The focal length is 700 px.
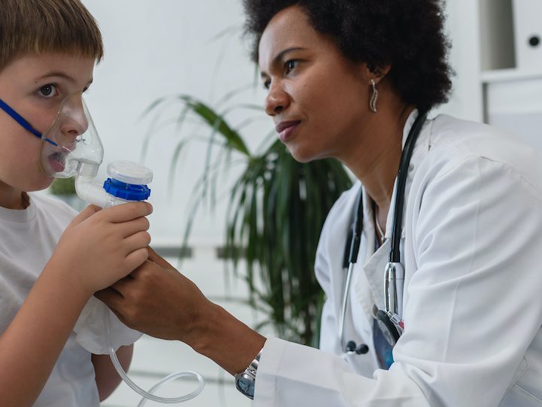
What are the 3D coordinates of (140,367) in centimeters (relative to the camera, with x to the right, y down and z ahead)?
(-49, 61, 261)

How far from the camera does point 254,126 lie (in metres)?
2.77

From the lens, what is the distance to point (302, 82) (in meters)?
1.39

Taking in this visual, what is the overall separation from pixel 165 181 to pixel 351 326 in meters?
1.62

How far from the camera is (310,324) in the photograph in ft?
6.96

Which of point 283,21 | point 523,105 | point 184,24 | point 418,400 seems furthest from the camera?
point 184,24

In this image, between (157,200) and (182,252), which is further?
(157,200)

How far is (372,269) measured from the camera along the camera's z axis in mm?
1406

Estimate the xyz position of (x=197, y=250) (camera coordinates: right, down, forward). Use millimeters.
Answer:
(-292, 185, 2778)

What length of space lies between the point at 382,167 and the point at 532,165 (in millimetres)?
356

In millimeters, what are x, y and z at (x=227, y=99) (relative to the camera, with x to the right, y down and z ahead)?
(-172, -405, 2737)

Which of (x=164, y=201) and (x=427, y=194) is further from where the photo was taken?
(x=164, y=201)

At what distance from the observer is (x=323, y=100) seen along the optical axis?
1.38 m

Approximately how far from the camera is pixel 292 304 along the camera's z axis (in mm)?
2072

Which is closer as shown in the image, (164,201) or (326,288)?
(326,288)

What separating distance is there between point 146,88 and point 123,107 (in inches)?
5.7

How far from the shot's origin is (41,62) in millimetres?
987

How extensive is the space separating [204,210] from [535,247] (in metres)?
1.88

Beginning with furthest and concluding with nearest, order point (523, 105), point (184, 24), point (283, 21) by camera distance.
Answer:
point (184, 24), point (523, 105), point (283, 21)

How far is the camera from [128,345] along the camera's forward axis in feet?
4.11

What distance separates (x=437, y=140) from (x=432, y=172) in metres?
0.10

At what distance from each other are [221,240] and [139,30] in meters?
1.02

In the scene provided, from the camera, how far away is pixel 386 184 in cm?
147
